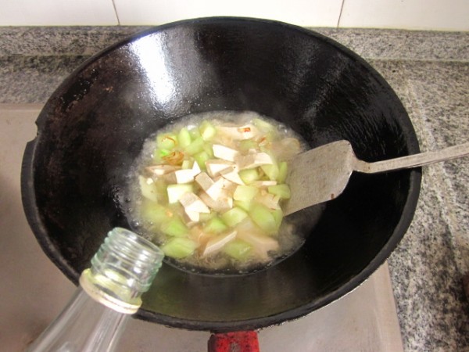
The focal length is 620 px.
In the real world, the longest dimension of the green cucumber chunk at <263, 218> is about 3.2 cm.
